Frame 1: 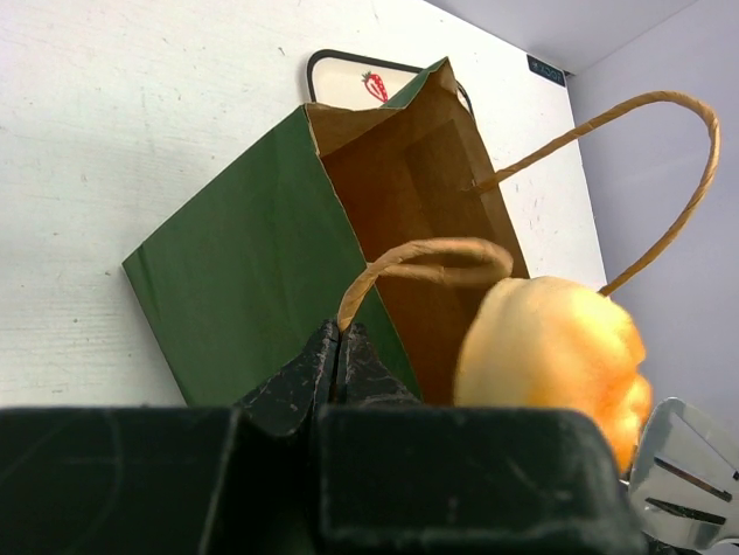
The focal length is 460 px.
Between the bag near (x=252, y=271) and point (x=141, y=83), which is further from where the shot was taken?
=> point (x=141, y=83)
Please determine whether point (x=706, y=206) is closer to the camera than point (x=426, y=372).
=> no
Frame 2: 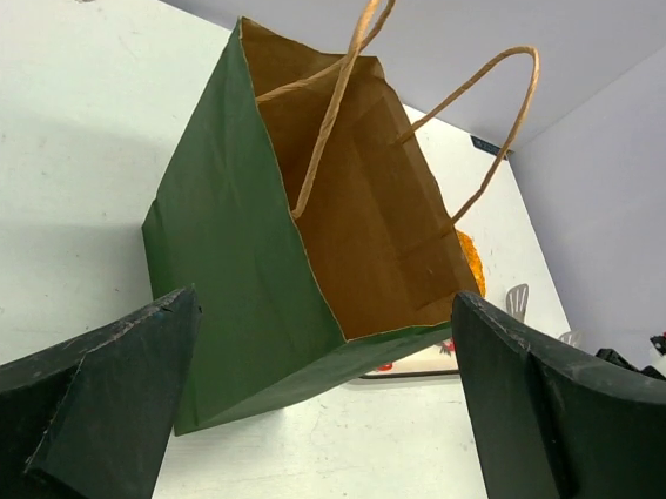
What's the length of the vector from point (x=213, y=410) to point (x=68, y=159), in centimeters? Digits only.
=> 30.0
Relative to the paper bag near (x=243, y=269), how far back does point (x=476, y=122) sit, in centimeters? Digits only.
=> 65.8
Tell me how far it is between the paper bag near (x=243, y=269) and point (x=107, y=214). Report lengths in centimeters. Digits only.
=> 25.2
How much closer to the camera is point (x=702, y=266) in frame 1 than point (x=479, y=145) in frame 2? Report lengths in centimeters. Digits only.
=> 23.2
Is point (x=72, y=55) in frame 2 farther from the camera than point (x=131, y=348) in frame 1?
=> yes
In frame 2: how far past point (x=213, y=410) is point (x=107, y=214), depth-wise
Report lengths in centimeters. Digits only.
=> 12.3
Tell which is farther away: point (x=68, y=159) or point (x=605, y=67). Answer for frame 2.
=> point (x=605, y=67)
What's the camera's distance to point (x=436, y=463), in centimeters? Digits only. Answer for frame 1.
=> 3.2
